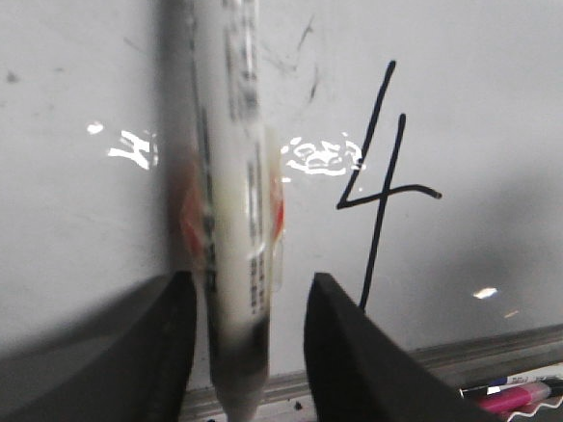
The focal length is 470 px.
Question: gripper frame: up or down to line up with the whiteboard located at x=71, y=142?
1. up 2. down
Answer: 1

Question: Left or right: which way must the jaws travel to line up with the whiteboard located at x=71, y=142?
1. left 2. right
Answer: 1

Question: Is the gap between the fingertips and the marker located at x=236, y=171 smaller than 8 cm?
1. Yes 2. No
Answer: 1

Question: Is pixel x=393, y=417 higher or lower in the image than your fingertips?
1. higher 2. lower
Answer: 2

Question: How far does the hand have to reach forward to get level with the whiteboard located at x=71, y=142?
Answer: 1.0 cm.

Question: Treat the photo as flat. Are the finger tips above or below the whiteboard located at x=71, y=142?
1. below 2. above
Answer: 1

